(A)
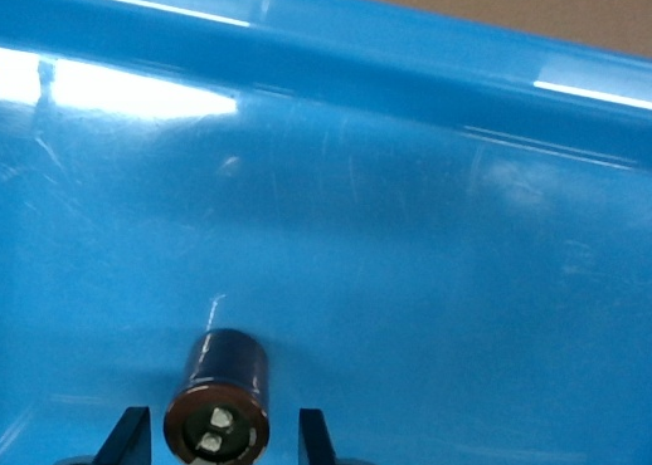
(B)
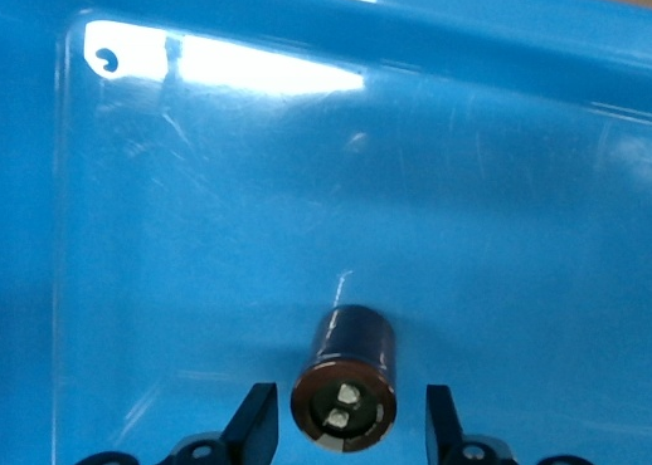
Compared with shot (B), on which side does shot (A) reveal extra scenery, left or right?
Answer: right
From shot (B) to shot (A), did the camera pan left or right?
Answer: right
